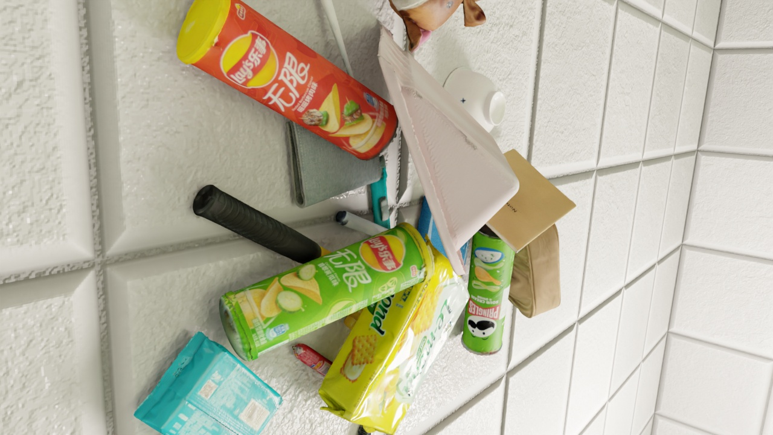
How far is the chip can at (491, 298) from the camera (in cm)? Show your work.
Opposite edges: (493, 232), (479, 354)
Real span across the view: about 20.1 cm
Apparent span = sqrt((493 - 479)^2 + (354 - 232)^2) = 123 px
Focal length: about 550 px
Distance from the camera = focal length * real span / apparent span = 550 * 20.1 / 123 = 89.9 cm
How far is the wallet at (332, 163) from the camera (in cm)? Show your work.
Opposite edges: (289, 164), (384, 164)
Real span across the view: about 10.8 cm
Apparent span = 384 - 289 = 95 px
Distance from the camera = focal length * real span / apparent span = 550 * 10.8 / 95 = 62.5 cm
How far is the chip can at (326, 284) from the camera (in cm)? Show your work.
Opposite edges: (226, 334), (425, 242)
Real span across the view: about 22.8 cm
Apparent span = sqrt((425 - 226)^2 + (334 - 242)^2) = 219 px
Distance from the camera = focal length * real span / apparent span = 550 * 22.8 / 219 = 57.3 cm
